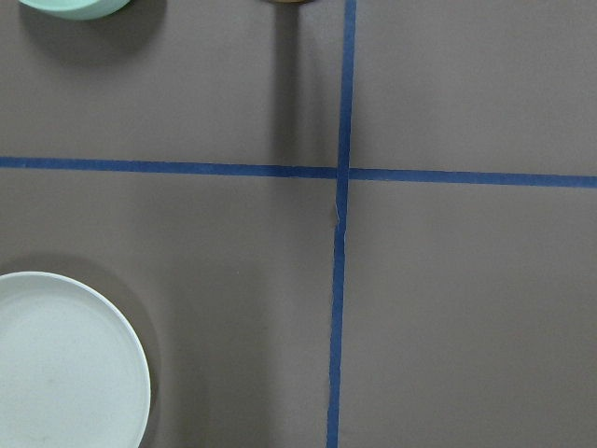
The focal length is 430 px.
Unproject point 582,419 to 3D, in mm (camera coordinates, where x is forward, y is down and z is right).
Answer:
(370, 170, 244)

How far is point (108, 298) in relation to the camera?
1.278 feet

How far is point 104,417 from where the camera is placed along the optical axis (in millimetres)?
385

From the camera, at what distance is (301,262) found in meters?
0.380

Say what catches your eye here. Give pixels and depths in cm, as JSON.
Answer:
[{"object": "bare cream plate", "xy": [66, 364], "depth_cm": 38.7}]

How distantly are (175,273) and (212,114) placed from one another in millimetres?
146

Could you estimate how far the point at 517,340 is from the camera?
37.2cm

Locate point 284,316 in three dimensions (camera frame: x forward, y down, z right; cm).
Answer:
(38.1, 8.3, -1.3)

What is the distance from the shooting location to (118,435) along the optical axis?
38.1 centimetres

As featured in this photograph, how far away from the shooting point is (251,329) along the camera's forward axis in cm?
38.2

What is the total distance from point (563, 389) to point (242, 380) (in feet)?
0.914

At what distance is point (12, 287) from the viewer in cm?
37.4

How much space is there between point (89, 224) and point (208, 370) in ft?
0.555

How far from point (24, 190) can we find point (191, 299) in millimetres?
182

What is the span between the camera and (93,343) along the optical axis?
385 millimetres
